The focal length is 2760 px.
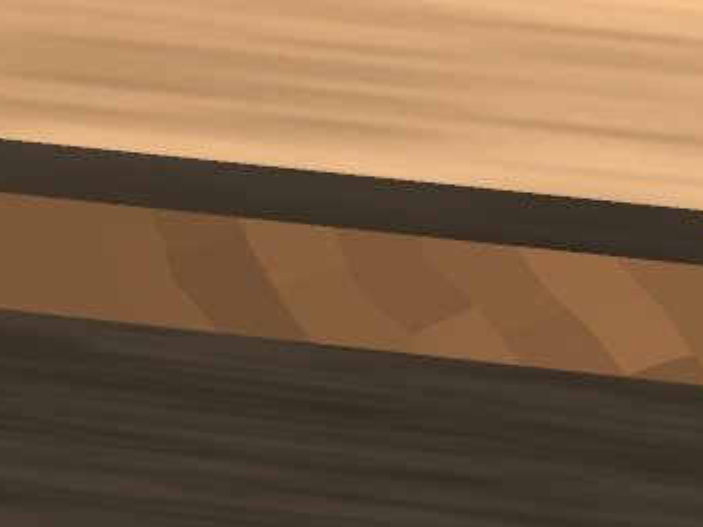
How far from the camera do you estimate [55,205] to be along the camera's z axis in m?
0.706

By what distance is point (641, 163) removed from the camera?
0.278 metres

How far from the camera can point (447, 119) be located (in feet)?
0.927

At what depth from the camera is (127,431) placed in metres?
0.643

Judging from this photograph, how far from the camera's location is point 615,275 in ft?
2.272

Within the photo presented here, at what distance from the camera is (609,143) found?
0.920 feet

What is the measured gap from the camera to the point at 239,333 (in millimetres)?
676

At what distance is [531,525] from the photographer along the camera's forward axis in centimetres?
62.5

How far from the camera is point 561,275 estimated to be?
0.692m
